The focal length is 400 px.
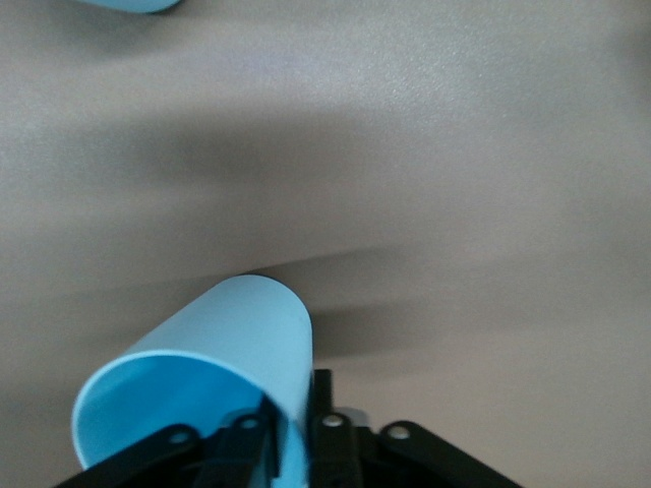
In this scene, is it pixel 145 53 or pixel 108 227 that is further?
pixel 108 227

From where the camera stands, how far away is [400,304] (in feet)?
0.669

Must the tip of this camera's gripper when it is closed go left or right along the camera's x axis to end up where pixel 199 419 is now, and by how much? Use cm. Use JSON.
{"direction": "left", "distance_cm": 4.5}

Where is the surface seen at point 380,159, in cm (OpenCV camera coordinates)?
(2.4, -4.0, 18.1)

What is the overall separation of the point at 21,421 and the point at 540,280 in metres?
0.297

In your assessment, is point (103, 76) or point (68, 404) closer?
point (103, 76)

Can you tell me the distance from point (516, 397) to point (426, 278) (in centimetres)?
9.4

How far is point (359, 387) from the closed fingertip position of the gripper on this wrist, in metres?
0.066

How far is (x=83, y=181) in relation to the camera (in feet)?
0.598

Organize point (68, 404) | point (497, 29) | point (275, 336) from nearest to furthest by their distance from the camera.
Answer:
1. point (275, 336)
2. point (497, 29)
3. point (68, 404)

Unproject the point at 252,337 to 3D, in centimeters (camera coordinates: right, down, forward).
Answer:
(-2.5, 3.1, 13.2)

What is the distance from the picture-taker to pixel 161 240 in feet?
0.628

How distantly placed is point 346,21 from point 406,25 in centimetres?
2.5

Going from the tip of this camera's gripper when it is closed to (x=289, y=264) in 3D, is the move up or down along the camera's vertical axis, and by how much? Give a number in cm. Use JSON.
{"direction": "up", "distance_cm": 5.0}

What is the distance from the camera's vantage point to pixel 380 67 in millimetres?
169

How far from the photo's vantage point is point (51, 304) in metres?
0.201

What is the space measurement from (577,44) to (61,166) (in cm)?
23.5

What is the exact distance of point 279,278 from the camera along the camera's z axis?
199 millimetres

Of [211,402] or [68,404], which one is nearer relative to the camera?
[211,402]

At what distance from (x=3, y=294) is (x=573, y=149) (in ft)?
0.946

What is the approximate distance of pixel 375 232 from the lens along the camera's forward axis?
0.192 metres

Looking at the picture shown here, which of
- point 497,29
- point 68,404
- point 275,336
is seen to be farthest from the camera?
point 68,404

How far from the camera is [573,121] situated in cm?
17.7

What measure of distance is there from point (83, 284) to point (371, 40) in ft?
0.593

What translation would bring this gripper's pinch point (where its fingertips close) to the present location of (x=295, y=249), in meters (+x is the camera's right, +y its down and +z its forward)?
(-0.005, -0.058, 0.031)

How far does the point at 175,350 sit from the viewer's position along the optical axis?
0.116 metres

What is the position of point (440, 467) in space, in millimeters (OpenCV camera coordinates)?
(27, 54, 95)
